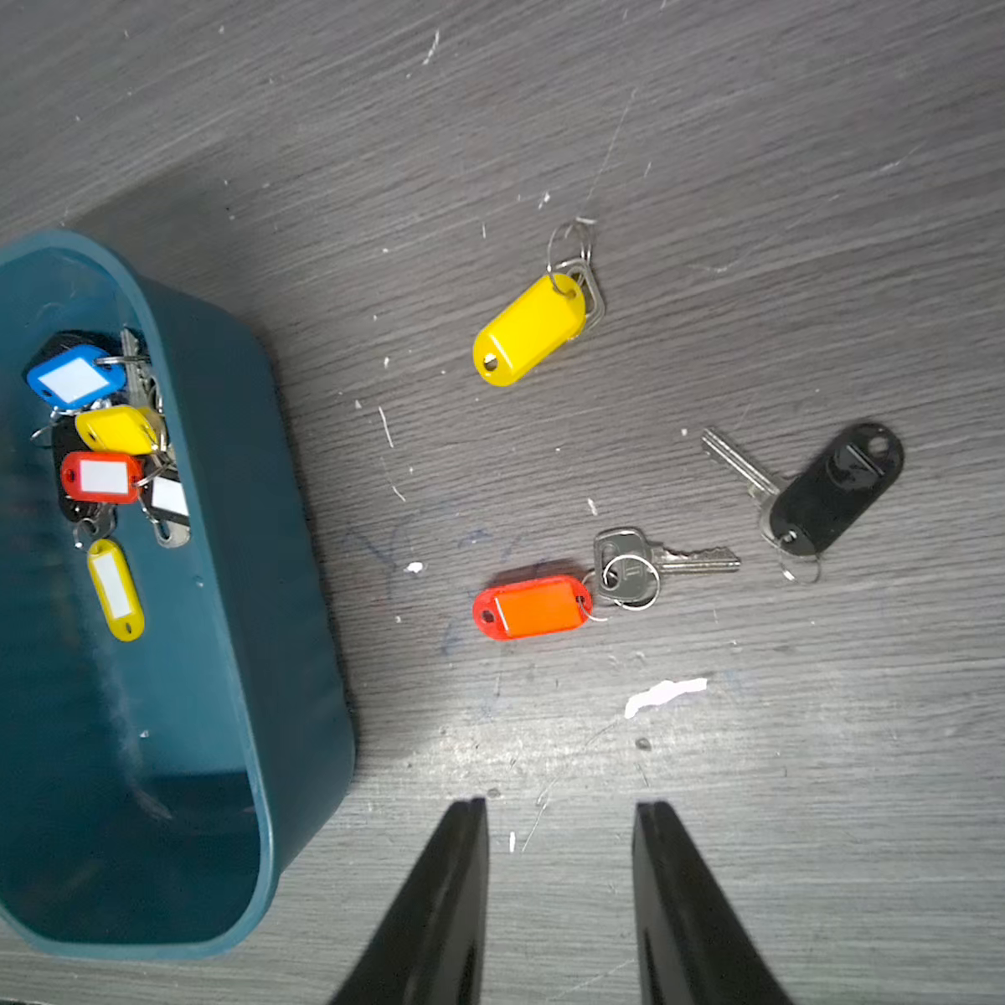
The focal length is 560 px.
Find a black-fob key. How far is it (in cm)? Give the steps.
Position in the image: (847, 476)
Edges: (810, 464), (860, 514)
Size in the image = sqrt((860 - 810)^2 + (514 - 464)^2) = 71 px
Physical size: about 2.3 cm
Depth = focal length * physical size / size in the image = 560 * 2.3 / 71 = 18.1 cm
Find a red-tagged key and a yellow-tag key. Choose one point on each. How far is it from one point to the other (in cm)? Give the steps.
Red-tagged key: at (546, 605), depth: about 22.0 cm
Yellow-tag key: at (558, 308), depth: about 20.5 cm
Difference in the image plane: about 10.3 cm
Depth difference = 22.0 - 20.5 = 1.5 cm
Distance = sqrt(difference in the image plane^2 + depth difference^2) = sqrt(10.3^2 + 1.5^2) = 10.4 cm
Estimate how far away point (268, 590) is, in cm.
21.1
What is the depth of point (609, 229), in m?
0.206
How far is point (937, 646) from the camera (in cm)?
18.8
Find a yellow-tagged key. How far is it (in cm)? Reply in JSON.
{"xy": [110, 574], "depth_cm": 27.5}
